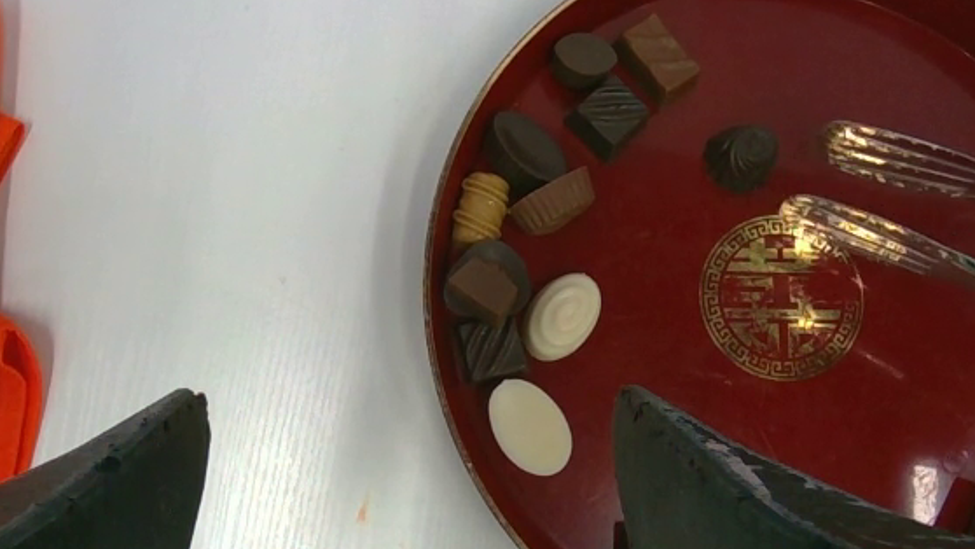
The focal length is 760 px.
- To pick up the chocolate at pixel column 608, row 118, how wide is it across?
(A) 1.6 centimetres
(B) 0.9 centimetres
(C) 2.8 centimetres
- (C)
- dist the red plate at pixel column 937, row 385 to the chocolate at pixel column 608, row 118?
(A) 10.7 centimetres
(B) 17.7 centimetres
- (B)
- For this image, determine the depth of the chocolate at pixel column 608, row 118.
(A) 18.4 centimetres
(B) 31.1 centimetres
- (B)
